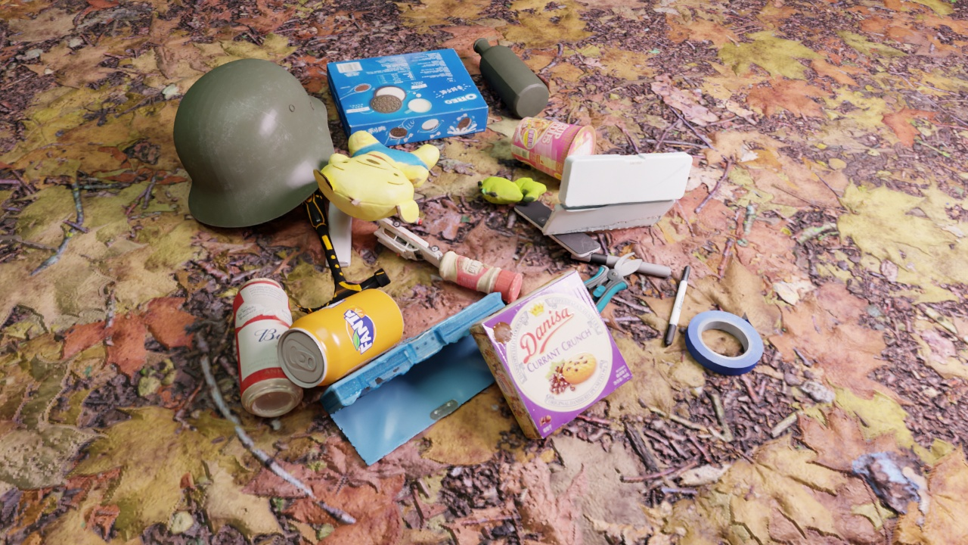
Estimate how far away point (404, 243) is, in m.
0.94
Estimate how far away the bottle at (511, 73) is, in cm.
124.8
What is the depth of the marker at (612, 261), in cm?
97.5
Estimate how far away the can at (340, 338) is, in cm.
79.3
